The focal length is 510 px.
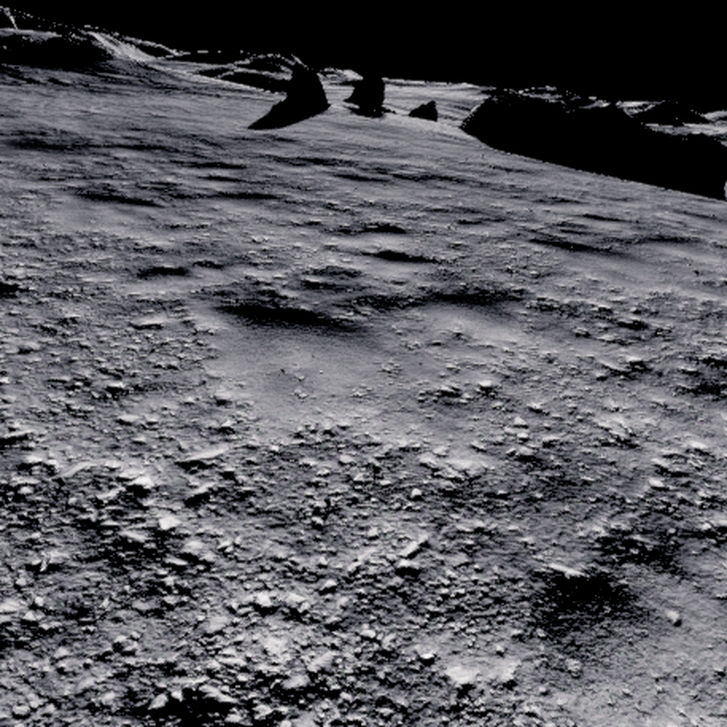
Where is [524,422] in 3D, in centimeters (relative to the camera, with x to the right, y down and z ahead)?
(93, 35, 291)

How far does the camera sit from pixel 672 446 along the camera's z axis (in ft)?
9.24

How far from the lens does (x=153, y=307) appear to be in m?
3.92

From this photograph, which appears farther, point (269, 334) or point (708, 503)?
point (269, 334)

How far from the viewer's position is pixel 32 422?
2604 mm

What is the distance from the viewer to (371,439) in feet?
8.76

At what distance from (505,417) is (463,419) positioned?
10.0 inches

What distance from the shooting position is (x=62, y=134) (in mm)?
10553

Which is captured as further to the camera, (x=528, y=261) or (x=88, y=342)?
(x=528, y=261)

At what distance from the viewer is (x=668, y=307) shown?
477cm

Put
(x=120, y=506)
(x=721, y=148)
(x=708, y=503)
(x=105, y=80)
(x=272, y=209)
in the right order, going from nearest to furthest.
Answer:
(x=120, y=506) → (x=708, y=503) → (x=272, y=209) → (x=721, y=148) → (x=105, y=80)

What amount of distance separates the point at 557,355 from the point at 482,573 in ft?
7.16

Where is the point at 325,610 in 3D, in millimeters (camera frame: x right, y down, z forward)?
(-136, 891, 1776)

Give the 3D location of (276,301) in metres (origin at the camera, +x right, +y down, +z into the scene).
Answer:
(-0.71, -0.49, 4.19)

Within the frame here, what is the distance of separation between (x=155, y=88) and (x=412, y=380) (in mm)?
20996

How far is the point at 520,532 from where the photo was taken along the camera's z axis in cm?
217

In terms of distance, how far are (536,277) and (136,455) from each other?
13.8 ft

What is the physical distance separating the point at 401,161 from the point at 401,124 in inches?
302

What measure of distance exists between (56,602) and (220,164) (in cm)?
865

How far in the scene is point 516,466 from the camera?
256cm

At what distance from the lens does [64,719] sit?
1.41 meters

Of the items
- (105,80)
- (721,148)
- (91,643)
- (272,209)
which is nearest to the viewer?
(91,643)

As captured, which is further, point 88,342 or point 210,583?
point 88,342
